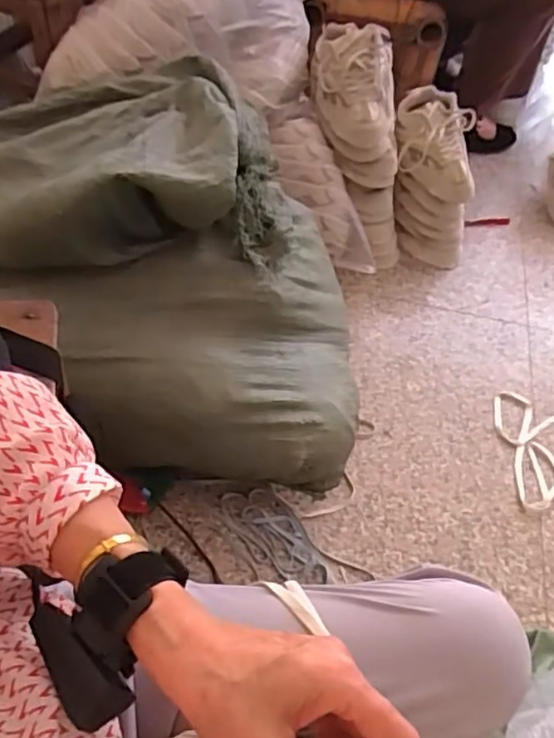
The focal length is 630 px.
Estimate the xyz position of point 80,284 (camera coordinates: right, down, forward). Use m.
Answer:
(-0.242, -0.097, 0.773)

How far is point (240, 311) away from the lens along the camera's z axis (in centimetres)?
82.9

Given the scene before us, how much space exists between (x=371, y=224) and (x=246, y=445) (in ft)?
2.14

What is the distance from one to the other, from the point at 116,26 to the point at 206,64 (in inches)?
6.87

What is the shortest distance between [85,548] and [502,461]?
2.953ft

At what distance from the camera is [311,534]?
94.7 cm

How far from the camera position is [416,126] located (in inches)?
49.81

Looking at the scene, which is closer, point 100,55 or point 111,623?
point 111,623

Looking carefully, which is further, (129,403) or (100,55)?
(100,55)

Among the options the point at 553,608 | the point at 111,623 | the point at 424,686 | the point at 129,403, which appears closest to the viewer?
the point at 111,623

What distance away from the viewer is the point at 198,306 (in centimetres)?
81.4

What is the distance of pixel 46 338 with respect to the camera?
1.877 ft

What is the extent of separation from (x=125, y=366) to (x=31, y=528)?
472 mm

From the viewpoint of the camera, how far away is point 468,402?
1155 millimetres

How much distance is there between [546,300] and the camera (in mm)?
1363

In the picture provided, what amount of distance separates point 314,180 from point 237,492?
58.0 cm

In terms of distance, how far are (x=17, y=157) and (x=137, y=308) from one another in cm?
24.1

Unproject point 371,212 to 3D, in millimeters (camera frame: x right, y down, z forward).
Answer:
(182, -296, 1293)

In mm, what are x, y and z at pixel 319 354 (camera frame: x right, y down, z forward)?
(58, -13, 906)

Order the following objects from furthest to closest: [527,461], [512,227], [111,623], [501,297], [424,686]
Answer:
[512,227], [501,297], [527,461], [424,686], [111,623]

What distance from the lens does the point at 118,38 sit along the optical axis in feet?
3.10

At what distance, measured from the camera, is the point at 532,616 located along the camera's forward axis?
0.89 m

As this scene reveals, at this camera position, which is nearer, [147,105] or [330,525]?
[147,105]
